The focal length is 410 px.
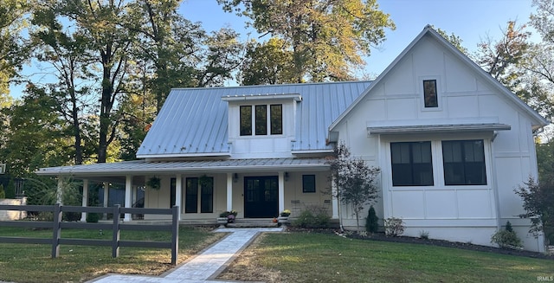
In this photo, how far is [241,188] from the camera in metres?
18.0

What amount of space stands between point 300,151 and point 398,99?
458 centimetres

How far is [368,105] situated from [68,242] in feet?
34.6

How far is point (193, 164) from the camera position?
16.8 metres

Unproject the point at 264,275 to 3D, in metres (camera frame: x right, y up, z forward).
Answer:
(-0.23, -2.45, 7.48)

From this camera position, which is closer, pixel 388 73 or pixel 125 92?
pixel 388 73

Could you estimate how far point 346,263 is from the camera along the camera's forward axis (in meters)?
8.45

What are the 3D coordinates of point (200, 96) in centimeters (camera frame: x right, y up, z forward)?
(-410, 241, 2194)

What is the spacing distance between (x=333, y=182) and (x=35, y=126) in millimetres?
23152

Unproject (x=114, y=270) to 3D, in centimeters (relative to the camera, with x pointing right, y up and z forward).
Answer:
(-311, -247, 784)

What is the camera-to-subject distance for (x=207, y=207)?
18000 mm

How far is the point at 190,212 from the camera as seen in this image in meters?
18.0

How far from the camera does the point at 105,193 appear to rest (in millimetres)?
19969

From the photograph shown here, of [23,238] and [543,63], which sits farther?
[543,63]

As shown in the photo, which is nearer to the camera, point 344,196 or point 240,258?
point 240,258

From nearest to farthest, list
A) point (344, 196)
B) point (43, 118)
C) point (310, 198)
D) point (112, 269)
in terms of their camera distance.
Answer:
point (112, 269) → point (344, 196) → point (310, 198) → point (43, 118)

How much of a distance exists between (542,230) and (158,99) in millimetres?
23065

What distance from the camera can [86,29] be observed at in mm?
28531

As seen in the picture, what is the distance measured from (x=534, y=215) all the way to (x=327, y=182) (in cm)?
734

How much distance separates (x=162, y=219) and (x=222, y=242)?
7.51 metres

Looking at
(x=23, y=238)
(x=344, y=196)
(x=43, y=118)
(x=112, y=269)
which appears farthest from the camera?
(x=43, y=118)

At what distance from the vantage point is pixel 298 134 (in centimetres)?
1809

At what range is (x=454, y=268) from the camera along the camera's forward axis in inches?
332
